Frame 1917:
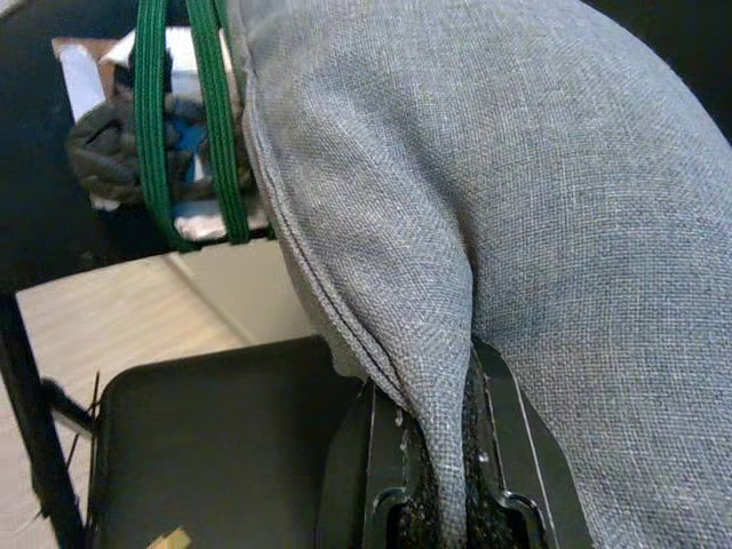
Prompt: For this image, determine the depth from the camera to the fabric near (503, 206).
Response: Roughly 4.1 in.

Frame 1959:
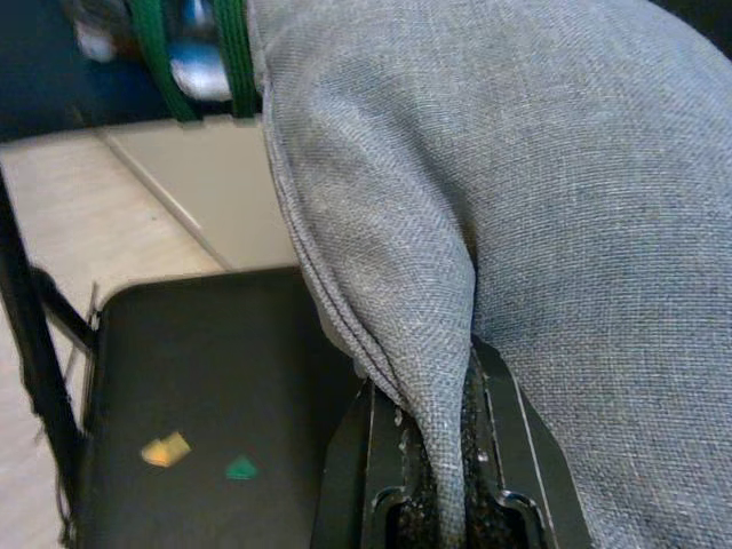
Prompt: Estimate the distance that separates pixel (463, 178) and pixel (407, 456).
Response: Just about 2.5 in.

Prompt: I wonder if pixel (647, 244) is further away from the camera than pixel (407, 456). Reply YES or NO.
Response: YES

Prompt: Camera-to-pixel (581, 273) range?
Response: Estimated at 3.9 in.

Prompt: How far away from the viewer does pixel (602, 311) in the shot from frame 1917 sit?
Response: Close to 3.8 in.

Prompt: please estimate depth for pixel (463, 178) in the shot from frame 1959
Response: 4.2 in, roughly.

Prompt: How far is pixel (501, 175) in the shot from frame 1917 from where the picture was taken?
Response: Its depth is about 4.1 in.

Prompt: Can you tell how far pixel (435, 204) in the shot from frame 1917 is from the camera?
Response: It's 4.2 in away.

